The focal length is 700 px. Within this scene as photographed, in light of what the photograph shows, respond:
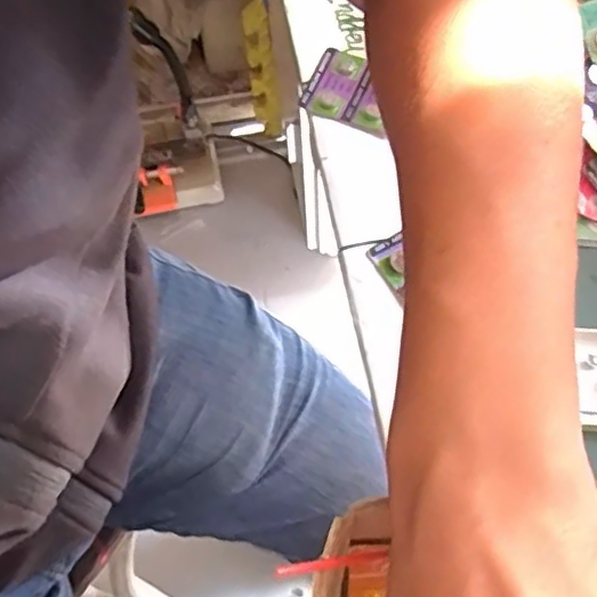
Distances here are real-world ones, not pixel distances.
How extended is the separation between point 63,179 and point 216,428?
0.274 m

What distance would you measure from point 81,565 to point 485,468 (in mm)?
456

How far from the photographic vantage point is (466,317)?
0.596 feet

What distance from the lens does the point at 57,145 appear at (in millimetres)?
217

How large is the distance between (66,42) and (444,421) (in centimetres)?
14.7

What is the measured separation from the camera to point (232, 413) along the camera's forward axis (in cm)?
48.0

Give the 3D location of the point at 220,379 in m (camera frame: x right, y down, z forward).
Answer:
(-0.048, 0.051, 0.479)

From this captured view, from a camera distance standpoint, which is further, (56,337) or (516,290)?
(56,337)

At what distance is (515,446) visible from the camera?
17.3cm

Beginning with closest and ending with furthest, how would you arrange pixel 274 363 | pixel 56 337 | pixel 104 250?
pixel 56 337 → pixel 104 250 → pixel 274 363

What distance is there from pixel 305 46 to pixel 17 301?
0.771ft

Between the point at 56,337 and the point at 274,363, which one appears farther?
the point at 274,363

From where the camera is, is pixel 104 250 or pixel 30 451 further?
pixel 104 250

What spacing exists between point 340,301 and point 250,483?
65.4cm

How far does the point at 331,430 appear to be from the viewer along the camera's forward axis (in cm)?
51.9

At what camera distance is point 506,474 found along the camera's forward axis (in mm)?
173

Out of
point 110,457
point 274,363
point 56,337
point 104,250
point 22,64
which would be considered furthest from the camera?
point 274,363

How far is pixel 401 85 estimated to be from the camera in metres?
0.220

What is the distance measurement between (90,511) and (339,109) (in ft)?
0.840

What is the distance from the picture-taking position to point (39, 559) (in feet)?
1.307

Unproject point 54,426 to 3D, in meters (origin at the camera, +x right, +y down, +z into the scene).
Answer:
(-0.088, 0.046, 0.281)

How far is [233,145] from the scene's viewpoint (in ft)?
4.134

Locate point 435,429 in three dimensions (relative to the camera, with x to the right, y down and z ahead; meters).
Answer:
(0.036, 0.033, 0.181)
